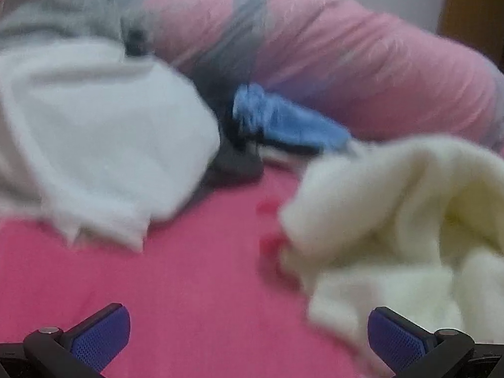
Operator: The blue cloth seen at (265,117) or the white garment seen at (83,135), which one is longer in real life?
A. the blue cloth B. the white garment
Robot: B
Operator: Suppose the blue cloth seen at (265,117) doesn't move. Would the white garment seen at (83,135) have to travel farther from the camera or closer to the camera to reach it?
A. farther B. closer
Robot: A
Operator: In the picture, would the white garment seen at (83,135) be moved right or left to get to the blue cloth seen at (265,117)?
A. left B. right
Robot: B
